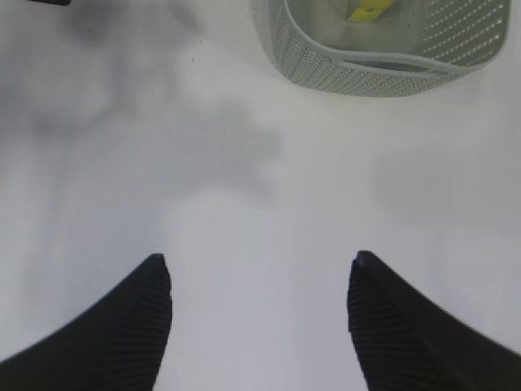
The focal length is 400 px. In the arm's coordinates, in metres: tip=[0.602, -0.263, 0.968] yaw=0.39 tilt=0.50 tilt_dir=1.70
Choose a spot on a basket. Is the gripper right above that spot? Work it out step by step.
Basket: pixel (366, 68)
Where the gripper would land: (220, 227)
Error right in the picture ≈ 0.086 m
Error up in the picture ≈ 0.101 m
Picture right, in the arm's axes = (cos(yaw), sin(yaw)) = (cos(0.39), sin(0.39)) = (0.925, 0.380)
Picture up, in the arm's axes = (-sin(yaw), cos(yaw)) = (-0.380, 0.925)
Move = error right × picture right + error up × picture up = 0.086 × (0.925, 0.380) + 0.101 × (-0.380, 0.925) = (0.041, 0.126) m
New position = tip + move = (0.602, -0.263) + (0.041, 0.126) = (0.643, -0.137) m
Distance to move = √(0.041² + 0.126²) = 0.133 m
Lined up (within 0.02 m)? 0.133 ≥ 0.02, so no
